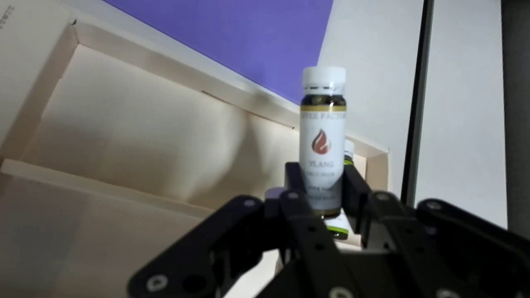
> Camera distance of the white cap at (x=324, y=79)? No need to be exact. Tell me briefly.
In camera coordinates, the white cap at (x=324, y=79) has a depth of 6 inches.
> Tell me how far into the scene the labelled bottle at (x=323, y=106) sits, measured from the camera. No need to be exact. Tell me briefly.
Relative to the camera, the labelled bottle at (x=323, y=106) sits at a depth of 6 inches.
